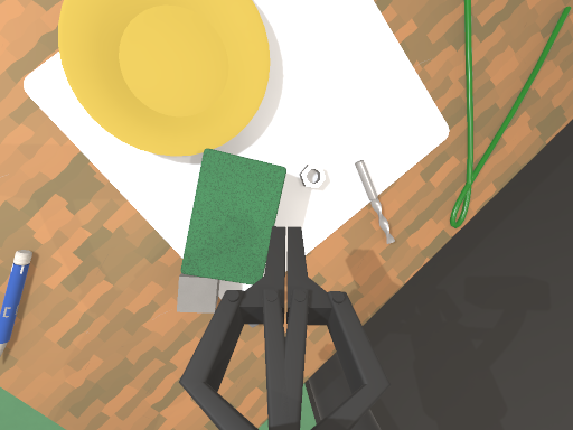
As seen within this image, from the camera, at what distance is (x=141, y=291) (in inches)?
9.07

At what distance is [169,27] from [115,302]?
229 millimetres

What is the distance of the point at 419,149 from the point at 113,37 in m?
0.270

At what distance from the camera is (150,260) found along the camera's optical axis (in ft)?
0.748

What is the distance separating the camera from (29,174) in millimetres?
206

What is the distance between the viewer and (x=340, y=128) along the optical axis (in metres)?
0.237

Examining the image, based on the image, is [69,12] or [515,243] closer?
[69,12]

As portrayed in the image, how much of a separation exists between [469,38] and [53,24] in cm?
34.3

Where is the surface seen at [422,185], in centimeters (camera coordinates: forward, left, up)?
(25.7, -13.3, 2.9)

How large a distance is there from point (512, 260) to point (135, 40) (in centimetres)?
76.0

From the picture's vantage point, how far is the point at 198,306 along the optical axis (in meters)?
0.209

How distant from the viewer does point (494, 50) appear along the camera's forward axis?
0.822 feet

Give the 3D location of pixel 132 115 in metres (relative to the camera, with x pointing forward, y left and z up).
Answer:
(0.201, 0.117, 0.076)

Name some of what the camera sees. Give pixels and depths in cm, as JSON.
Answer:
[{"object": "sponge", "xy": [232, 217], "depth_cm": 19.3}, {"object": "plate", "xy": [166, 68], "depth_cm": 20.6}, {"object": "pen", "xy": [13, 295], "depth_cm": 20.8}, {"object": "block", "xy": [197, 293], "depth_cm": 20.7}, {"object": "nut", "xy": [319, 173], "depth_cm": 23.1}]

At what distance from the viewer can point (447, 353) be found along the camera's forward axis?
0.534 meters

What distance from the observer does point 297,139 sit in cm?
23.2

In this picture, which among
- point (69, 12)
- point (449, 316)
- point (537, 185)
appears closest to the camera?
point (69, 12)

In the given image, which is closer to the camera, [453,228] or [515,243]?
[453,228]
